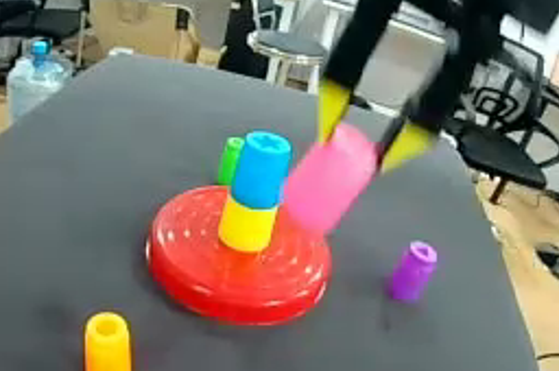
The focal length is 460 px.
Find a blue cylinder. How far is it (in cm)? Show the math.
Position in the image: (263, 169)
Edge pixels: (250, 208), (273, 133)
Apparent size = √((273 − 250)² + (208 − 133)²) = 78 px
Actual size ≈ 6.6 cm
Depth = focal length × actual size ÷ apparent size = 460 × 6.6 ÷ 78 = 38.9 cm
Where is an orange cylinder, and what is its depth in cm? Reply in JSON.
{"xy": [108, 332], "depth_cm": 28.9}
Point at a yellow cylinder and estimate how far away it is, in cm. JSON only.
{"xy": [247, 230], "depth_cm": 40.4}
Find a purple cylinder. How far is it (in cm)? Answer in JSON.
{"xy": [413, 273], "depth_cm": 42.7}
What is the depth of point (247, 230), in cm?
40.4
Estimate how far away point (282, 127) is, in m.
0.715
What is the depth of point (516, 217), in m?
2.527
